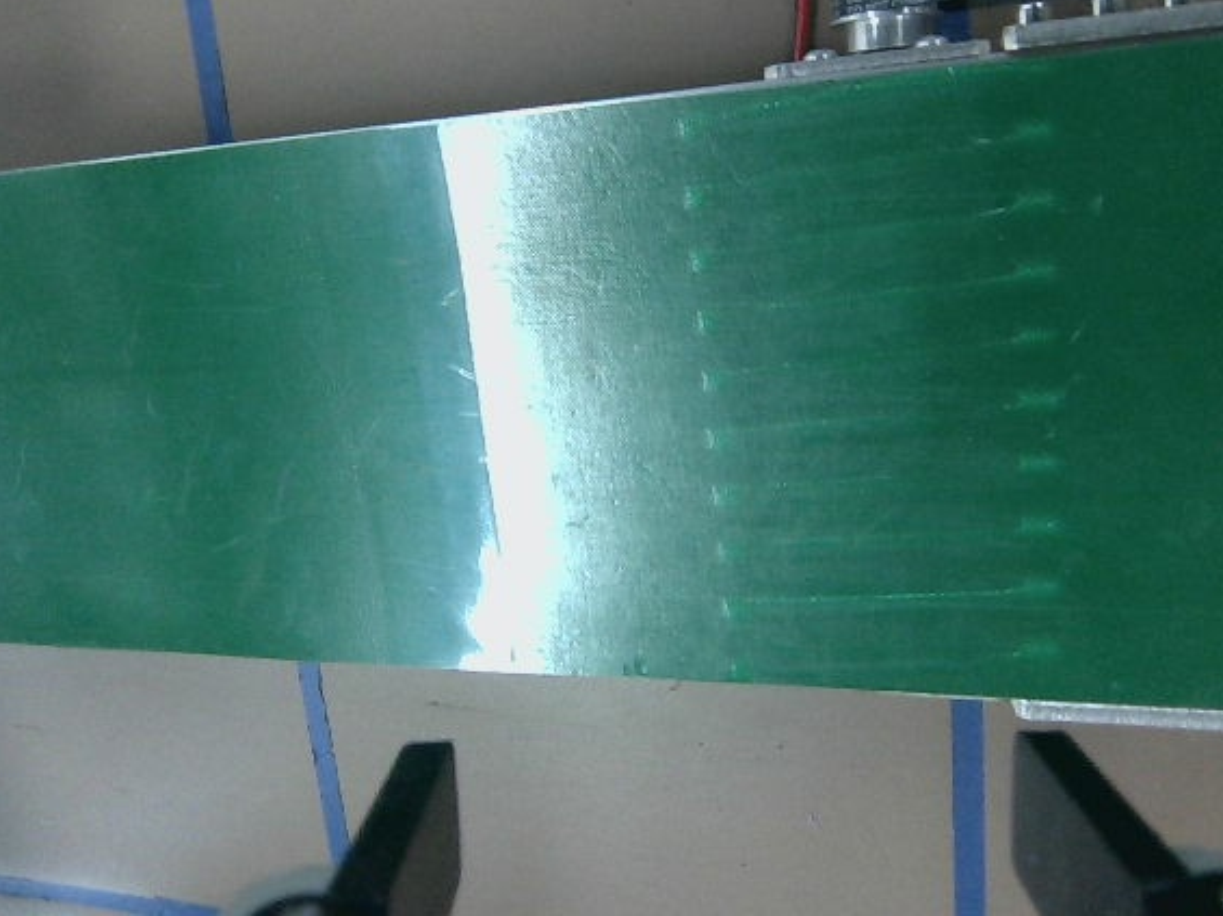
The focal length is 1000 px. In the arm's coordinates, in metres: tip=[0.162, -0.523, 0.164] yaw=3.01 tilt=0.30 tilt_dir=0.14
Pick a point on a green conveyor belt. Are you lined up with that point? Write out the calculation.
Green conveyor belt: pixel (916, 380)
Spot straight below the gripper: (813, 567)
Error right in the picture ≈ 0.023 m
Error up in the picture ≈ 0.048 m
Picture right, in the arm's axes = (cos(yaw), sin(yaw)) = (cos(3.01), sin(3.01)) = (-0.991, 0.131)
Picture up, in the arm's axes = (-sin(yaw), cos(yaw)) = (-0.131, -0.991)
Move = error right * picture right + error up * picture up = 0.023 * (-0.991, 0.131) + 0.048 * (-0.131, -0.991) = (-0.029, -0.045) m
Goal = tip + move = (0.162, -0.523) + (-0.029, -0.045) = (0.133, -0.568) m
Length of the move = sqrt((-0.029)^2 + (-0.045)^2) = 0.054 m
Lined up (within 0.02 m)? 0.054 >= 0.02, so no
